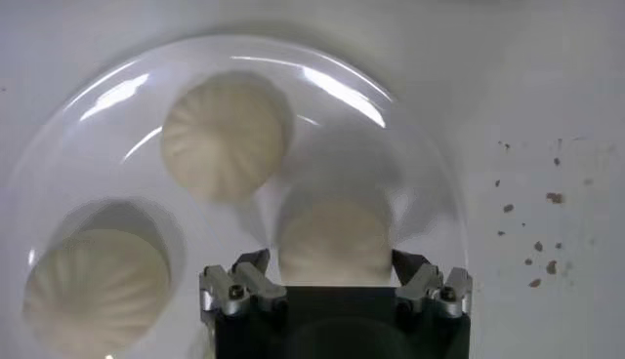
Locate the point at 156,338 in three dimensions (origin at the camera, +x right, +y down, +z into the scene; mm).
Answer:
(-113, 110, 229)

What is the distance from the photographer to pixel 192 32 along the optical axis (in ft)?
0.782

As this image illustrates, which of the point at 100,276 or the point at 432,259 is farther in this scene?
the point at 432,259

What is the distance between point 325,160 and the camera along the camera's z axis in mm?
235

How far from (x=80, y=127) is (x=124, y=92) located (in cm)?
3.7

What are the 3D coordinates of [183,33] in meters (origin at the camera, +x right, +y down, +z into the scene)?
(-0.098, -0.111, 0.238)

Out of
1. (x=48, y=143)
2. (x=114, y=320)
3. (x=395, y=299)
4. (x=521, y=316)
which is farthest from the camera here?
(x=521, y=316)

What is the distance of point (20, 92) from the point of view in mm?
230

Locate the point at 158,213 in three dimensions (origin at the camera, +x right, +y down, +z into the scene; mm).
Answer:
(-112, 21, 229)

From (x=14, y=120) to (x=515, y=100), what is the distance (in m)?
0.374

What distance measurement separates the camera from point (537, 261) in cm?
25.5

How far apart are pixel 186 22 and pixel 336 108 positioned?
12.9cm

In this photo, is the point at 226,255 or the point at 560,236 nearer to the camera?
the point at 226,255

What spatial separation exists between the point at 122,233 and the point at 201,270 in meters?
0.058

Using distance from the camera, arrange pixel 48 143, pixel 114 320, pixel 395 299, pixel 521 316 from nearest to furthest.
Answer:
pixel 395 299 → pixel 114 320 → pixel 48 143 → pixel 521 316

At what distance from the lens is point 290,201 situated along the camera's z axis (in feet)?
0.772

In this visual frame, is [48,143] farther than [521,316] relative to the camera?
No

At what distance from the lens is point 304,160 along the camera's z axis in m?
0.235

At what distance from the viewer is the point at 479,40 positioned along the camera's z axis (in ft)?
0.828

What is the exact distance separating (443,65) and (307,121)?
0.117m

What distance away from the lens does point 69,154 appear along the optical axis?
21.2 centimetres

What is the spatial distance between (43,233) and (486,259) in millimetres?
318

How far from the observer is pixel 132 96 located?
0.213 metres
